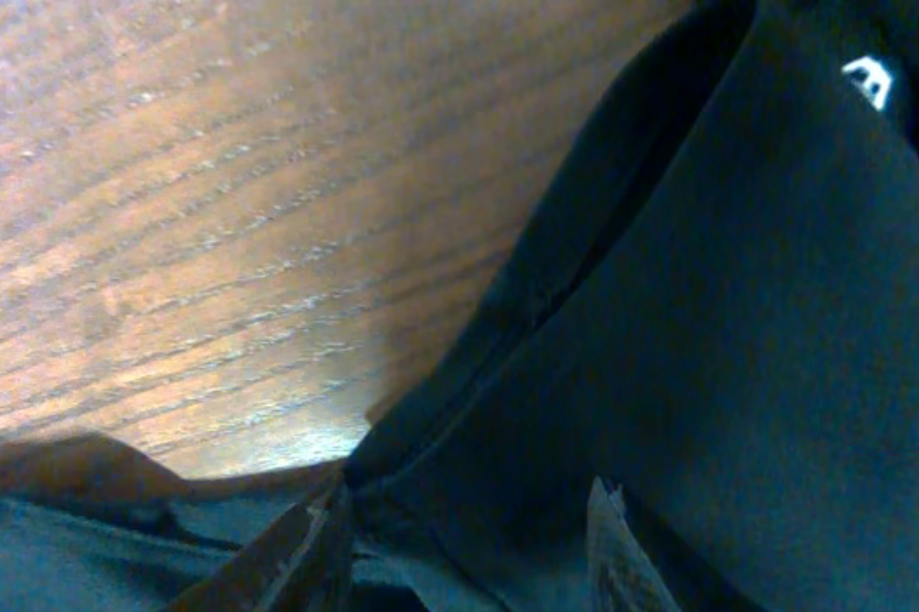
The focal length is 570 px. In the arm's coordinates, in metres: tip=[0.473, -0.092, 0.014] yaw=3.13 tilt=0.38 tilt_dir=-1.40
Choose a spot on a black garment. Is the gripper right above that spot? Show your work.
Black garment: pixel (745, 347)
Where the gripper would land: (478, 475)
Offset right in the picture ≈ 0.052 m
Offset up in the picture ≈ 0.028 m
Picture right, in the arm's axes = (cos(yaw), sin(yaw)) = (cos(3.13), sin(3.13)) = (-1.000, 0.012)
Picture up, in the arm's axes = (-sin(yaw), cos(yaw)) = (-0.012, -1.000)
Move = offset right × picture right + offset up × picture up = 0.052 × (-1.000, 0.012) + 0.028 × (-0.012, -1.000) = (-0.052, -0.027) m
New position = tip + move = (0.473, -0.092) + (-0.052, -0.027) = (0.421, -0.119) m
Length of the move = √((-0.052)² + (-0.027)²) = 0.059 m
Lined up (within 0.02 m)? 0.059 ≥ 0.02, so no
